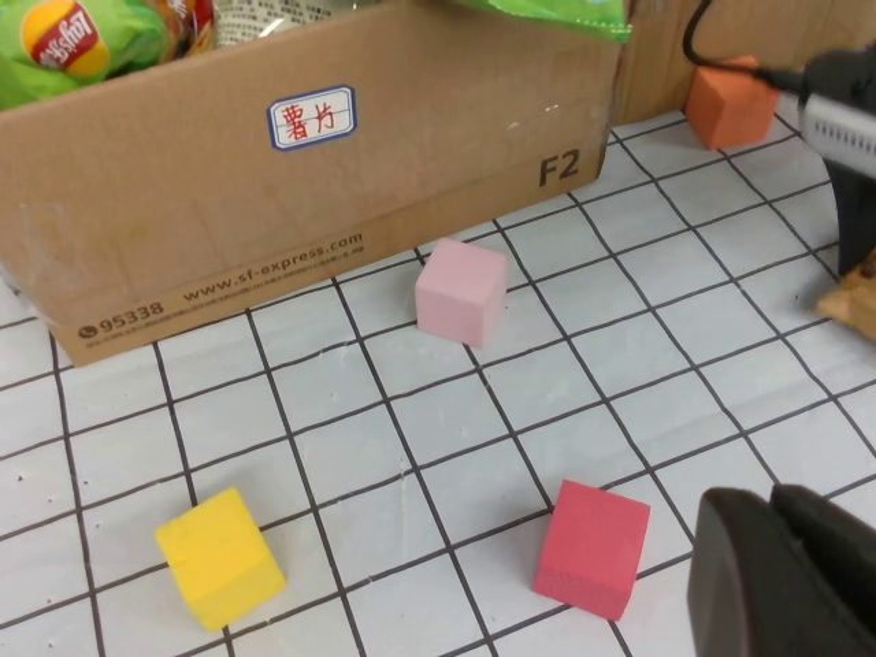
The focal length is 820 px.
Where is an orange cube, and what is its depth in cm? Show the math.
Location: (728, 104)
Edge pixels: (687, 103), (773, 122)
Apparent span = √((773 - 687)² + (122 - 103)²) = 88 px
True span ≈ 5.1 cm
Distance = focal length · true span / apparent span = 820 · 5.1 / 88 = 47.5 cm
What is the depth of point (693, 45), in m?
0.485
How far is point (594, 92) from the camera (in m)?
0.420
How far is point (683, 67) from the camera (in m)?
0.497
